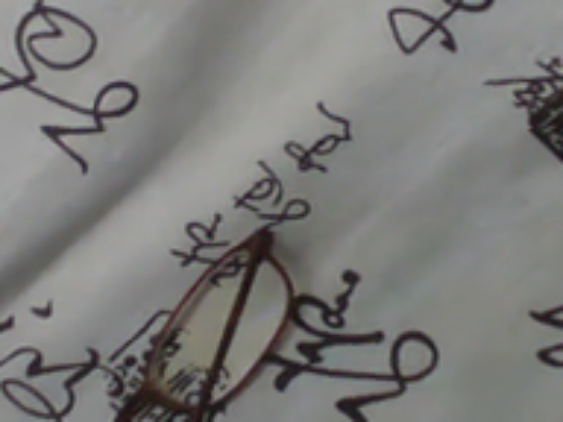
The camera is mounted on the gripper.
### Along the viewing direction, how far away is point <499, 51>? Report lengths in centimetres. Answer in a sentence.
Along the camera's viewing axis, point <499, 51> is 33.8 centimetres out.

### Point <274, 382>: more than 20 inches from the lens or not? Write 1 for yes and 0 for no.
0

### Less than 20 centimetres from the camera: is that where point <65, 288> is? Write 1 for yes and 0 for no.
0

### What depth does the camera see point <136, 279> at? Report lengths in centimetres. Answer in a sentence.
The distance between the lens and point <136, 279> is 35.6 centimetres.

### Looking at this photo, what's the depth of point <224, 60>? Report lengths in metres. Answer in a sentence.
Point <224, 60> appears at a camera distance of 0.344 metres.

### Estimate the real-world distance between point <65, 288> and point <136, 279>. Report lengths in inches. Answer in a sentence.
The segment joining point <65, 288> and point <136, 279> has a length of 0.8 inches.

